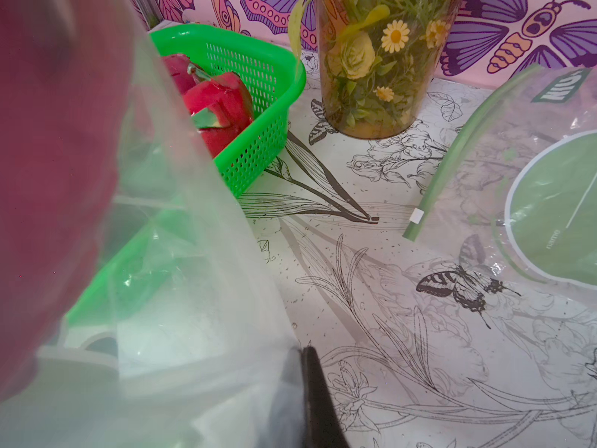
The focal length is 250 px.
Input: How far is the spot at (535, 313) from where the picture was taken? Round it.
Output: Close to 23 centimetres.
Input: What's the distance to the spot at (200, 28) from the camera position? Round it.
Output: Looks like 36 centimetres.
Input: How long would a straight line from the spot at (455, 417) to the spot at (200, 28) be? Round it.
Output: About 51 centimetres apart.
